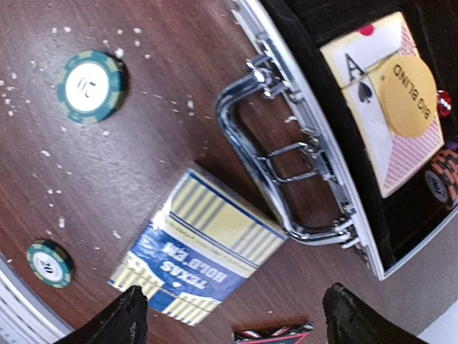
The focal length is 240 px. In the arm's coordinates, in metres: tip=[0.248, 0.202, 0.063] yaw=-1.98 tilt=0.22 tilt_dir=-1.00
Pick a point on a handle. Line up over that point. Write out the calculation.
Handle: pixel (261, 79)
Going straight down, the gripper lands at: (228, 256)
Error right in the picture ≈ 0.016 m
Error up in the picture ≈ 0.089 m
Picture right, in the arm's axes = (cos(yaw), sin(yaw)) = (cos(-1.98), sin(-1.98)) = (-0.398, -0.917)
Picture up, in the arm's axes = (-sin(yaw), cos(yaw)) = (0.917, -0.398)
Move = error right * picture right + error up * picture up = 0.016 * (-0.398, -0.917) + 0.089 * (0.917, -0.398) = (0.075, -0.050) m
Target = tip + move = (0.248, 0.202) + (0.075, -0.050) = (0.323, 0.152) m
Distance to move = sqrt(0.075^2 + (-0.050)^2) = 0.090 m
Lined up to begin with (within 0.02 m)? 0.090 >= 0.02, so no
